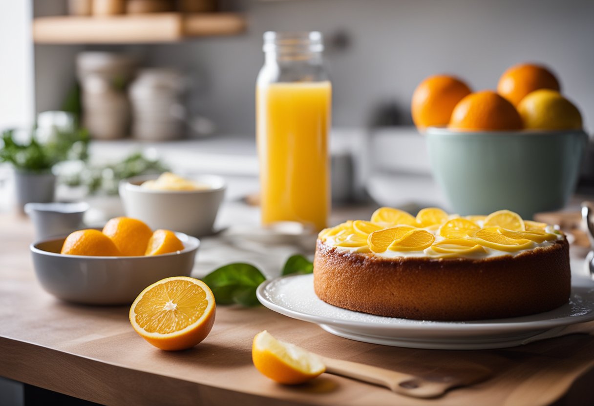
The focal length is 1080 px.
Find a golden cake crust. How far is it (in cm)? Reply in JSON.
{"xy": [443, 284], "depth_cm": 86.4}
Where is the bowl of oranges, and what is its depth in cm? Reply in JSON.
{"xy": [502, 140], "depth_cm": 121.6}
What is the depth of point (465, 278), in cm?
86.4
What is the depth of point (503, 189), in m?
1.241
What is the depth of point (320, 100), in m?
1.283
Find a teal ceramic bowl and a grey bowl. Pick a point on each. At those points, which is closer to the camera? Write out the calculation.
Teal ceramic bowl: at (506, 169), depth ≈ 123.0 cm
Grey bowl: at (106, 272), depth ≈ 95.4 cm
Compare the depths: 95.4 < 123.0
Closer: grey bowl
